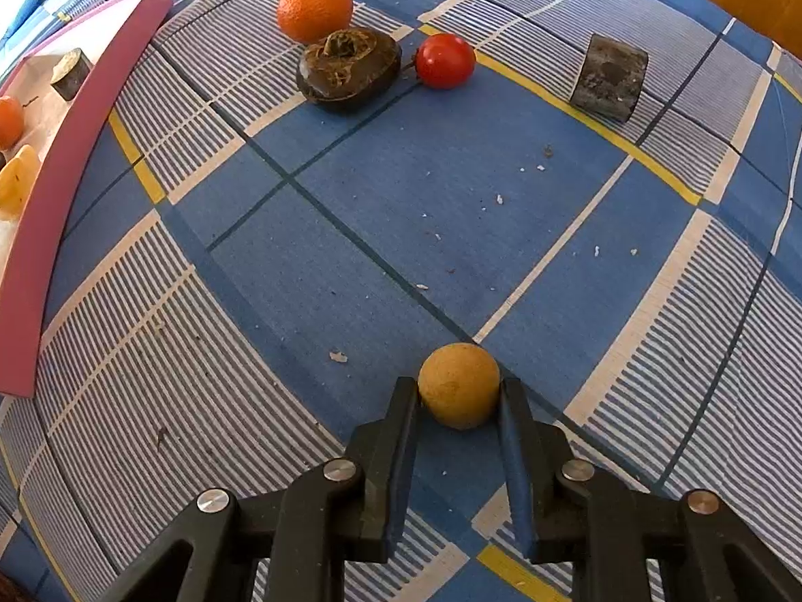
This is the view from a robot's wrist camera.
To stop the stemmed orange mandarin at (315, 7) from being pushed sideways into the dark cut cylinder chunk, which side of the stemmed orange mandarin at (315, 7) should a stopper go on, left or right, as the camera sees it?
=> right
For a grab at the centre of this view, which way should the robot correct to get the dark cut cylinder chunk, right or left?
=> right
If a cursor that belongs on the stemmed orange mandarin at (315, 7) sat on the shiny red cherry tomato at (444, 60) instead, which way would it be off, left or right?
=> right
Which of the stemmed orange mandarin at (315, 7) or the small round tan fruit at (458, 386) would a wiper moving downward from the image's top border reach sooner?
=> the stemmed orange mandarin
